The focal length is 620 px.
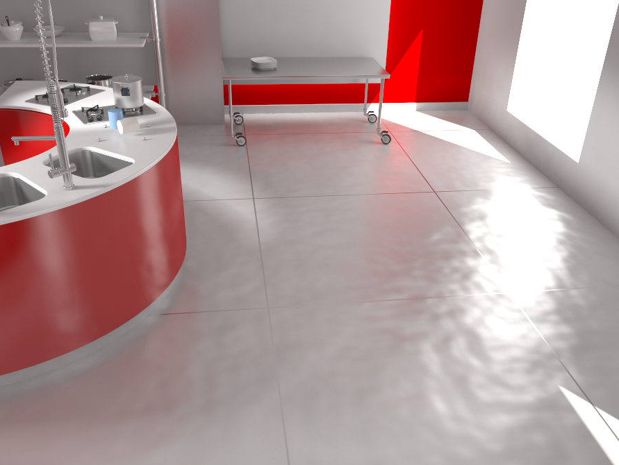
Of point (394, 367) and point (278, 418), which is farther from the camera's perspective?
point (394, 367)

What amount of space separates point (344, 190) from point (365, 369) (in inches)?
86.6

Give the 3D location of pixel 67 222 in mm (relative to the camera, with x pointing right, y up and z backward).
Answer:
(-1103, 47, -2823)

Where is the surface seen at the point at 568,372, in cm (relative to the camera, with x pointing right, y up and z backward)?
(134, -72, -317)

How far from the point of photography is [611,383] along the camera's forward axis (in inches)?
122

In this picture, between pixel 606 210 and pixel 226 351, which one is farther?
pixel 606 210

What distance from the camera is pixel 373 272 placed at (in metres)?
3.98

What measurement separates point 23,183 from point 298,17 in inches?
152

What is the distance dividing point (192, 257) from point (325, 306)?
1.02 metres

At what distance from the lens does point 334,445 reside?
271cm

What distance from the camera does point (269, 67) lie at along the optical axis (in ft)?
19.1

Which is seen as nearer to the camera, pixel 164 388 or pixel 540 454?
pixel 540 454

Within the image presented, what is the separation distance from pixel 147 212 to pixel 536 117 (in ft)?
13.8

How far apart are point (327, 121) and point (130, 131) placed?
3.40m

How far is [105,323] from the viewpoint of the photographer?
3.19m

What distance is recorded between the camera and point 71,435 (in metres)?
2.73

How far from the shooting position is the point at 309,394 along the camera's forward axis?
299 centimetres

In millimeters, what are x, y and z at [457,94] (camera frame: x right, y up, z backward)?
(1700, 1587, -7068)

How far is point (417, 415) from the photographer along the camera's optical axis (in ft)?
9.43

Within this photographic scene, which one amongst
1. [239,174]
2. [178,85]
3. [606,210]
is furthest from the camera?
[178,85]

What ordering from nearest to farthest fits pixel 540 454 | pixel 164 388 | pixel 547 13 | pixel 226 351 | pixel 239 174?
1. pixel 540 454
2. pixel 164 388
3. pixel 226 351
4. pixel 239 174
5. pixel 547 13

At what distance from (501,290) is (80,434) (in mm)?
2529

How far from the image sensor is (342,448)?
269 cm
